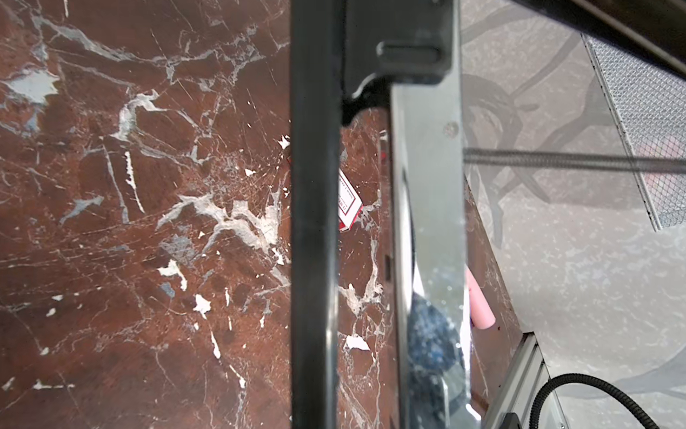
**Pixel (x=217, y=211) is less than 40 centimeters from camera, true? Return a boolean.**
true

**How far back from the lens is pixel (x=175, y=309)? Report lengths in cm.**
approximately 18.1 centimeters

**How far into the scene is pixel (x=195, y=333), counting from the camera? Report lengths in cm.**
approximately 18.5 centimeters

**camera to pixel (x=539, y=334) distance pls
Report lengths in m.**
approximately 0.629 meters

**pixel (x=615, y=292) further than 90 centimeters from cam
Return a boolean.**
false

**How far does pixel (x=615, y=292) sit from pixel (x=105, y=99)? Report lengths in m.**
approximately 0.677 meters

